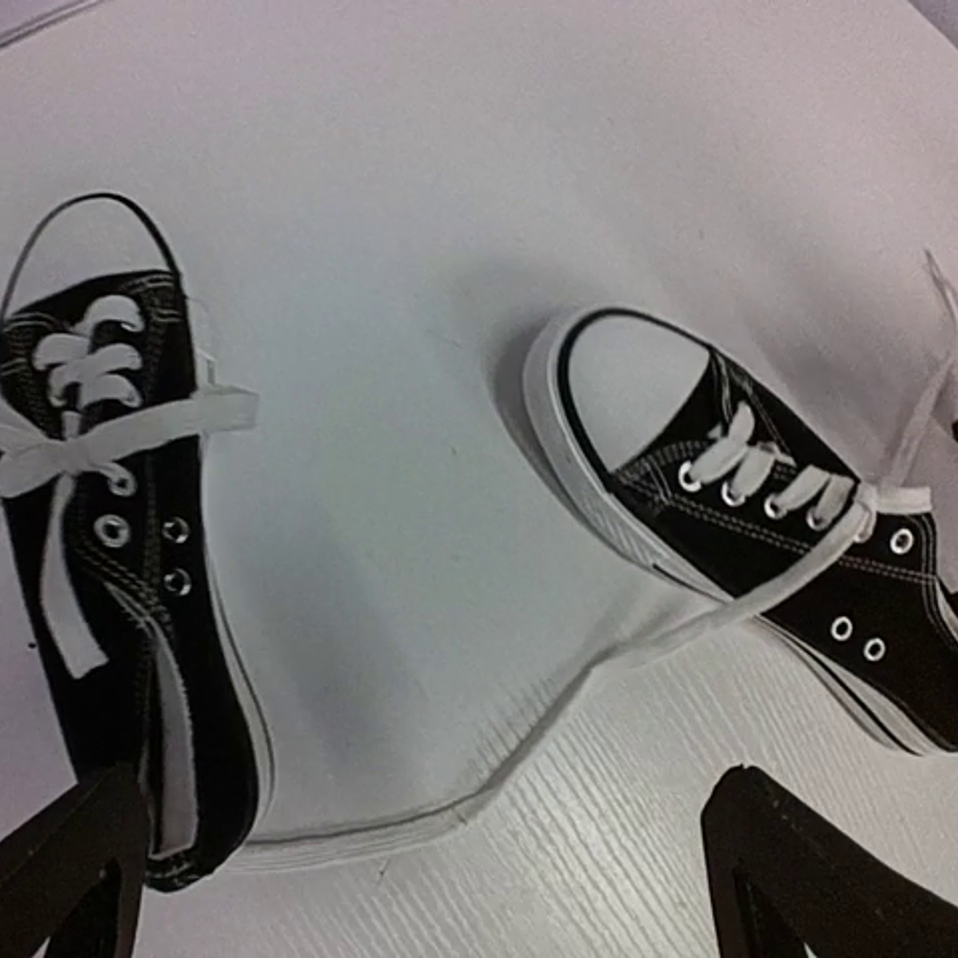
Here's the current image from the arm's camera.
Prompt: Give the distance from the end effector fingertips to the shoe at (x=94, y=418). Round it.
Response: Around 15cm, I'd say.

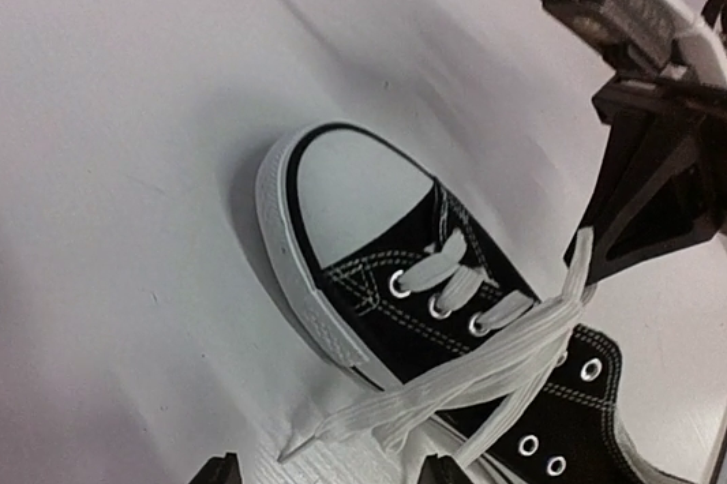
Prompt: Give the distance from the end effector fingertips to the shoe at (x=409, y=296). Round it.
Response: Around 8cm, I'd say.

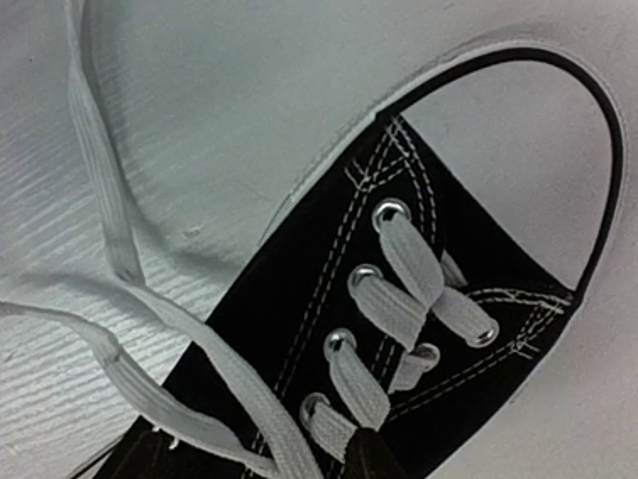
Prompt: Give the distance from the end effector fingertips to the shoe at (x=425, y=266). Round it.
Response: Around 6cm, I'd say.

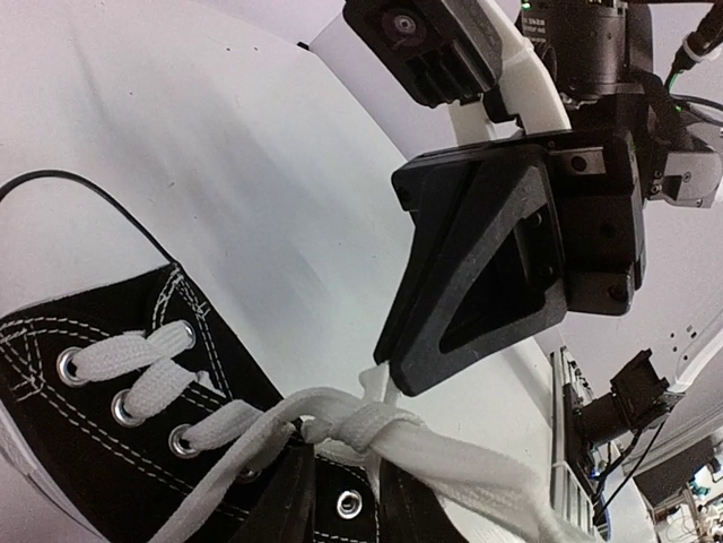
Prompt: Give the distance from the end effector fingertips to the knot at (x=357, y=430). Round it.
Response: Around 2cm, I'd say.

